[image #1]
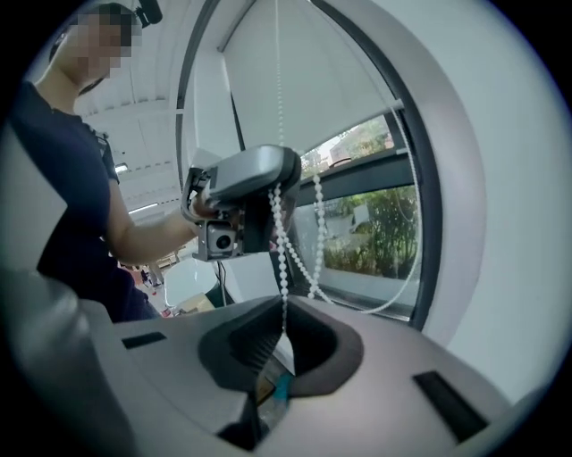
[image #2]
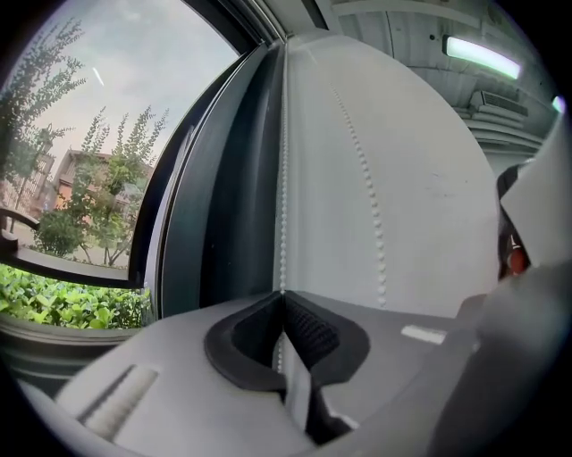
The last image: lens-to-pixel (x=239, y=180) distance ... 13.4 centimeters
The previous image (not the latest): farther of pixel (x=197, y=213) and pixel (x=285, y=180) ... Pixel (x=197, y=213)
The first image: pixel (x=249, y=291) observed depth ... 72.0 centimeters
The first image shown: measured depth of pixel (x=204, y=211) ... 14.8 centimeters
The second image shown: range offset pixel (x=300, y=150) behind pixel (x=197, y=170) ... 5.0 centimeters
